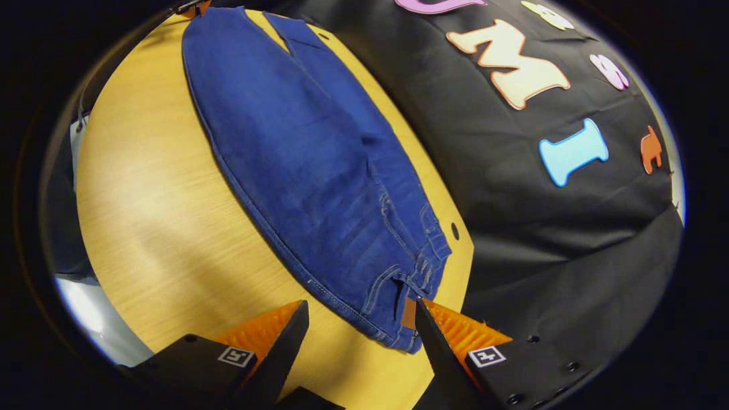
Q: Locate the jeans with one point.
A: column 311, row 166
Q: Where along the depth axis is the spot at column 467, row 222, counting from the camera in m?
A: The camera is 0.714 metres from the spot at column 467, row 222.
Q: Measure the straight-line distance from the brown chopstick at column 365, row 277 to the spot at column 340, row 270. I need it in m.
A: There isn't a brown chopstick in this view.
